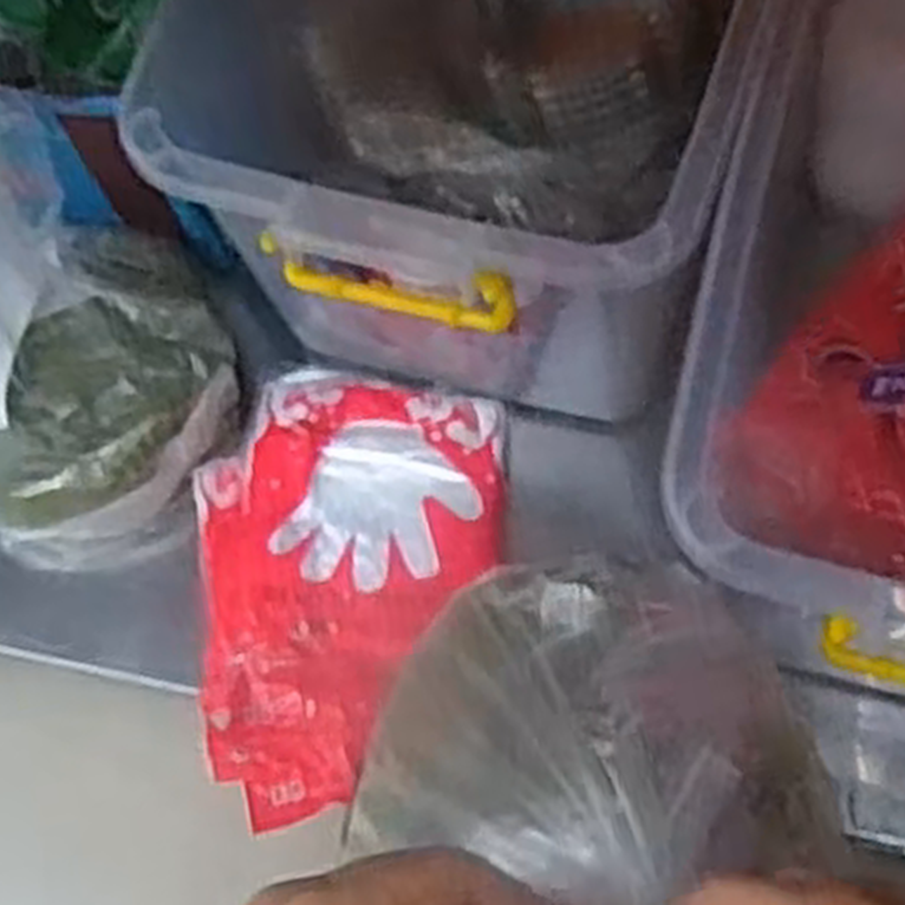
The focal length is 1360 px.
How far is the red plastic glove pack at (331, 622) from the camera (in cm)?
75.4
